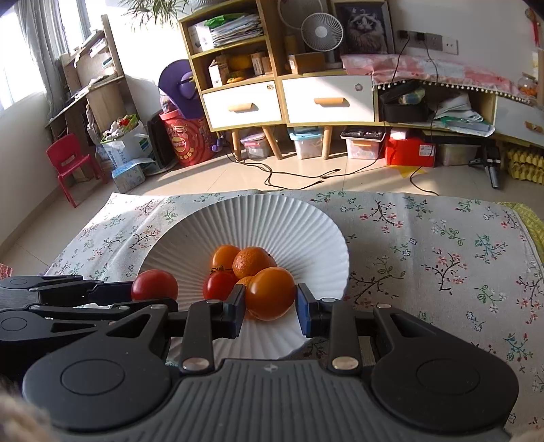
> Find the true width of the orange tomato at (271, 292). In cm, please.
3.2 centimeters
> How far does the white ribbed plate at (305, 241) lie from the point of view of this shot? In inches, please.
9.8 inches
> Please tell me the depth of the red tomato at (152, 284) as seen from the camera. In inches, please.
6.9 inches
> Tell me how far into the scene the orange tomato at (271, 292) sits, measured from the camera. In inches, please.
5.4 inches
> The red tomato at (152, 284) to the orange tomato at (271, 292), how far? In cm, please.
9.9 centimeters
